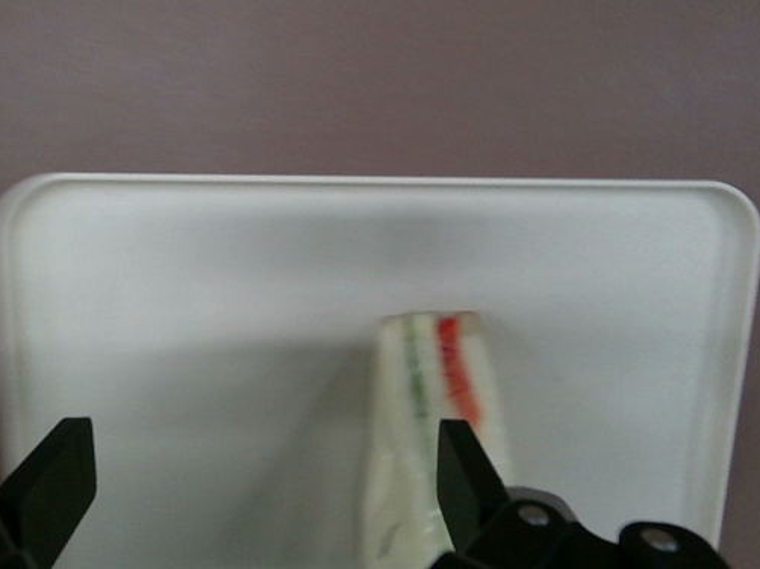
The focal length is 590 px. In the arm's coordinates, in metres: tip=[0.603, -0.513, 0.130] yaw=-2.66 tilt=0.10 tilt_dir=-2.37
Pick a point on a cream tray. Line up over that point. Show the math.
Cream tray: pixel (205, 276)
Spot straight below the gripper: (263, 309)
Offset right in the picture ≈ -0.027 m
Offset up in the picture ≈ 0.017 m
Picture right, in the arm's axes = (cos(yaw), sin(yaw)) = (cos(-2.66), sin(-2.66)) = (-0.886, -0.463)
Picture up, in the arm's axes = (-sin(yaw), cos(yaw)) = (0.463, -0.886)
Move = offset right × picture right + offset up × picture up = -0.027 × (-0.886, -0.463) + 0.017 × (0.463, -0.886) = (0.032, -0.003) m
Target = tip + move = (0.603, -0.513) + (0.032, -0.003) = (0.635, -0.516) m
Length of the move = √(0.032² + (-0.003)²) = 0.032 m
Lined up before the move (within 0.02 m)? 0.032 ≥ 0.02, so no
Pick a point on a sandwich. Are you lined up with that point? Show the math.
Sandwich: pixel (427, 429)
Spot straight below the gripper: (263, 309)
Offset right in the picture ≈ 0.066 m
Offset up in the picture ≈ -0.039 m
Picture right, in the arm's axes = (cos(yaw), sin(yaw)) = (cos(-2.66), sin(-2.66)) = (-0.886, -0.463)
Picture up, in the arm's axes = (-sin(yaw), cos(yaw)) = (0.463, -0.886)
Move = offset right × picture right + offset up × picture up = 0.066 × (-0.886, -0.463) + (-0.039) × (0.463, -0.886) = (-0.077, 0.004) m
Target = tip + move = (0.603, -0.513) + (-0.077, 0.004) = (0.526, -0.509) m
Length of the move = √((-0.077)² + 0.004²) = 0.077 m
Lined up (within 0.02 m)? 0.077 ≥ 0.02, so no
